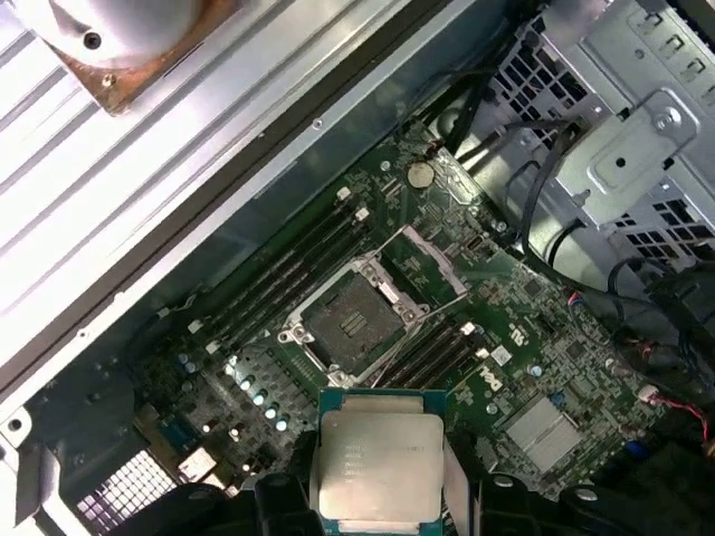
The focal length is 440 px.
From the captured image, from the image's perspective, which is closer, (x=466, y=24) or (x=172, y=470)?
(x=466, y=24)

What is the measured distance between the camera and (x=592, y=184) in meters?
0.261

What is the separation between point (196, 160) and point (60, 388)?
0.204 m

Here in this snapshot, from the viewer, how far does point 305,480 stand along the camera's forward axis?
11.8 centimetres

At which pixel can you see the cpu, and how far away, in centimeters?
(379, 465), 15.2 centimeters

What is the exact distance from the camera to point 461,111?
1.164ft

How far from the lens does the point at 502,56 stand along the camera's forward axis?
31.5cm

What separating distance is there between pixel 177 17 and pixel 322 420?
1.087 ft

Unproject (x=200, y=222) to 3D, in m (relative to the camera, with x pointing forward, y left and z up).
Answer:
(0.191, 0.067, 0.022)

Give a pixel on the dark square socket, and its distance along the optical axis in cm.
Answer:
[349,322], 34.0 cm

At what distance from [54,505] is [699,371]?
0.371 meters

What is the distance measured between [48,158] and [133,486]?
0.272 metres

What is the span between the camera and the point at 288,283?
34.0 centimetres

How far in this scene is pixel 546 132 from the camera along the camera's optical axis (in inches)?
13.16

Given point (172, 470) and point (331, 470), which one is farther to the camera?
point (172, 470)

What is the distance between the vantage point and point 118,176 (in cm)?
36.3

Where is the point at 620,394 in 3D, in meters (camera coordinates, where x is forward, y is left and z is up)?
(0.343, -0.207, -0.094)

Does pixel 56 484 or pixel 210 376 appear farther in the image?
pixel 210 376

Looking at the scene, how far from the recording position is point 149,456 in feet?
0.995
